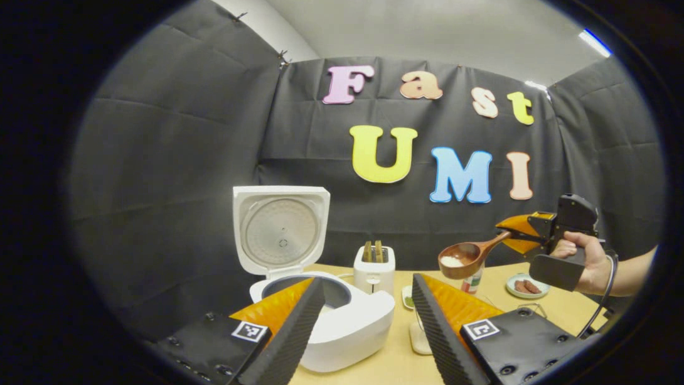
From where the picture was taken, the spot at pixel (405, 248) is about 37 inches away.
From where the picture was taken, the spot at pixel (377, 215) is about 38 inches away.
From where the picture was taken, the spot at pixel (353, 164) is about 39 inches away.
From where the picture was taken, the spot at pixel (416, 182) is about 37 inches away.
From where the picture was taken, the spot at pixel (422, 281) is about 5 inches away.
